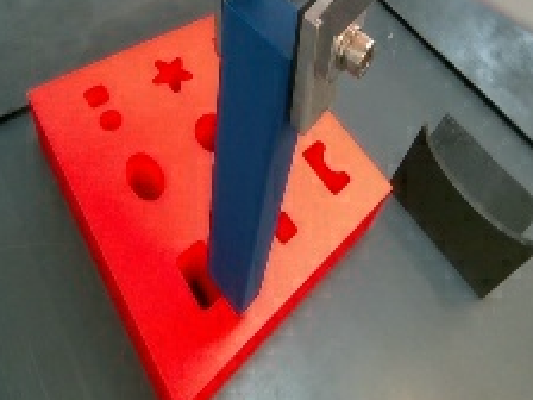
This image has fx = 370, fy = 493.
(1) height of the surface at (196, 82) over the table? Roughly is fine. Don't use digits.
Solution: Five centimetres
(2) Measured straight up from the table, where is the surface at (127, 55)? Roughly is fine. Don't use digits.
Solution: Five centimetres
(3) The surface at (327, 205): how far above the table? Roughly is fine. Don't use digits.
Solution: Five centimetres
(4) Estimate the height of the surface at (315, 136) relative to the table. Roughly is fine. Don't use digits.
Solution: Five centimetres
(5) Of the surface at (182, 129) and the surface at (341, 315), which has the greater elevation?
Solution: The surface at (182, 129)
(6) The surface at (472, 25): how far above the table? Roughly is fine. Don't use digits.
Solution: Five centimetres
